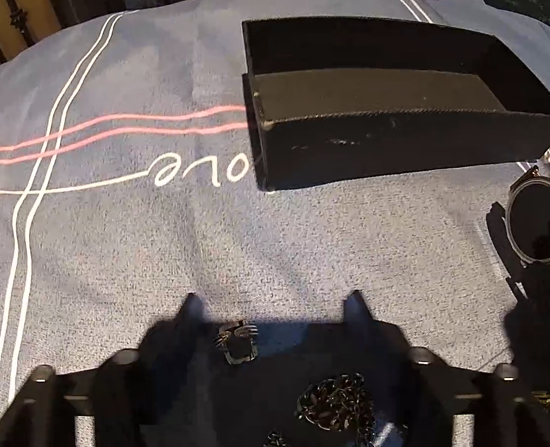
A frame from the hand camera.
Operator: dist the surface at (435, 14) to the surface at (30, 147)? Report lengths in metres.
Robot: ~0.38 m
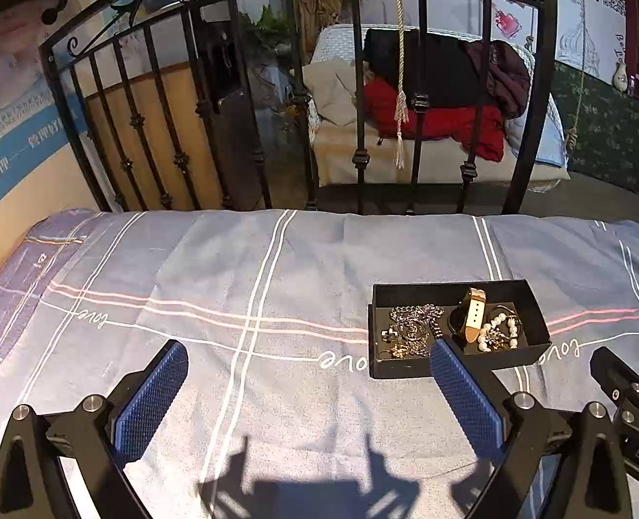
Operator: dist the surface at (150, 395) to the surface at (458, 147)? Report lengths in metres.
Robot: ~1.15 m
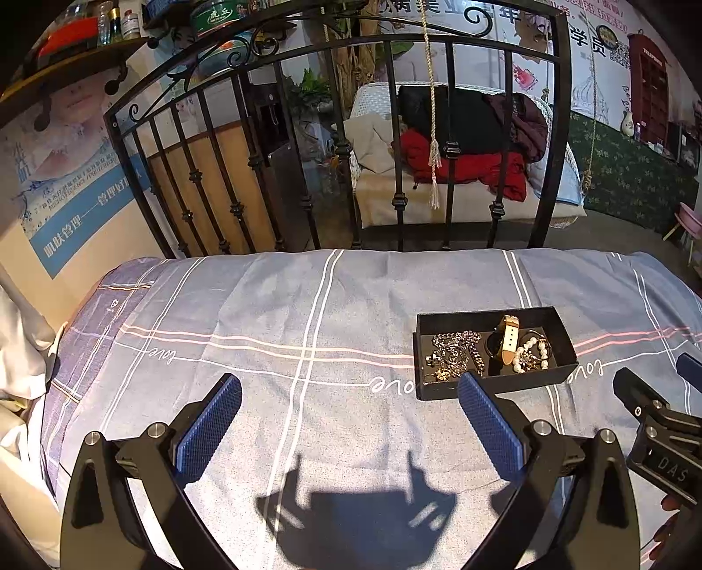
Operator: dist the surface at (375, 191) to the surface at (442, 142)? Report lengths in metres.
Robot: ~0.36 m
